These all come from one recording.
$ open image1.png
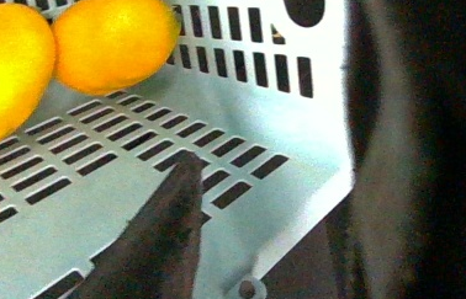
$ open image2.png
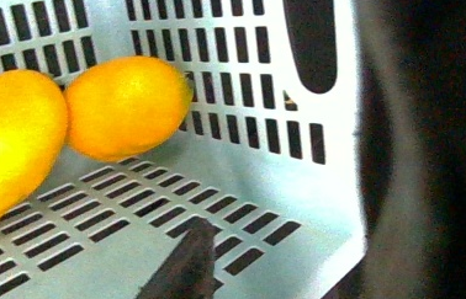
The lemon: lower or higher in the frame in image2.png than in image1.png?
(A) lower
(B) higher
A
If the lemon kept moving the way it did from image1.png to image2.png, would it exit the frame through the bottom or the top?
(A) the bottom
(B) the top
A
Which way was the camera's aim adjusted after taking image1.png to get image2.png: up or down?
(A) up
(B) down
A
